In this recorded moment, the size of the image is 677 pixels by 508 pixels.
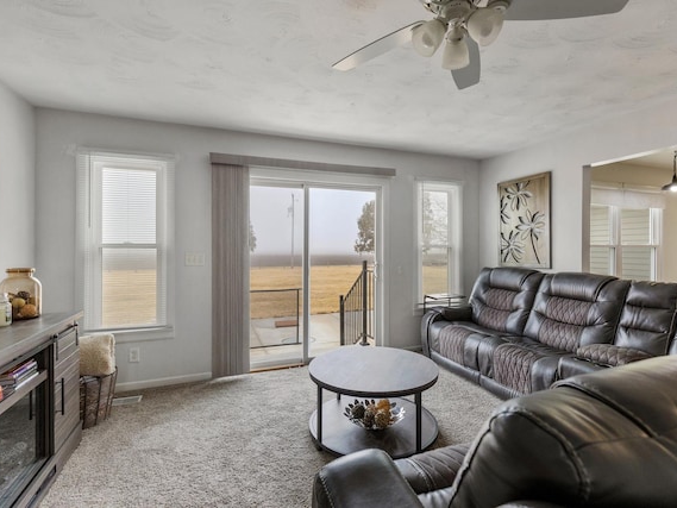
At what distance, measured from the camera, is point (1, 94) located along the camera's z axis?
261 cm

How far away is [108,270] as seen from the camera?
11.0ft

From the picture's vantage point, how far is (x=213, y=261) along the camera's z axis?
361 centimetres

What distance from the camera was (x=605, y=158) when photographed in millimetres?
3363

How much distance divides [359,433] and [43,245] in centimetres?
304

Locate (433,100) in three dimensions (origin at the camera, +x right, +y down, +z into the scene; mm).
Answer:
(780, -1255, 2941)

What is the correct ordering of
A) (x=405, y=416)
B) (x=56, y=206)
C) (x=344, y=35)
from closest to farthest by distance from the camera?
1. (x=344, y=35)
2. (x=405, y=416)
3. (x=56, y=206)

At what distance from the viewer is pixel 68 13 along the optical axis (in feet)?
6.12

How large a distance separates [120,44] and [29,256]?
198 centimetres

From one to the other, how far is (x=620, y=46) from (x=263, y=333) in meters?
3.80

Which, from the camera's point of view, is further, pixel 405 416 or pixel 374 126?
pixel 374 126

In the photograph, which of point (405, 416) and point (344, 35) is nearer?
point (344, 35)

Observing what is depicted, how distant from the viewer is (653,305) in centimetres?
264

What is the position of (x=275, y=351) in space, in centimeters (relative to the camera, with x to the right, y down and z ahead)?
(-71, 110, 408)

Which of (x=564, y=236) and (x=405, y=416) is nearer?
(x=405, y=416)

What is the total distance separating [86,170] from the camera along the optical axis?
3230 mm

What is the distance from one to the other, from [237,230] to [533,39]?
2863mm

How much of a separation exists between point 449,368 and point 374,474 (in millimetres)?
2973

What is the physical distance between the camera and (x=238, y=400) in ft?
10.2

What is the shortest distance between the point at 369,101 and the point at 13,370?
2.81 m

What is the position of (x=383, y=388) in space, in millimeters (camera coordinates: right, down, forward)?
(266, 786, 2108)

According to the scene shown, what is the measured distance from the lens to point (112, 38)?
81.9 inches

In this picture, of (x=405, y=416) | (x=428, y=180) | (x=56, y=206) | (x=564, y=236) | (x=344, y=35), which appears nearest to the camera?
(x=344, y=35)
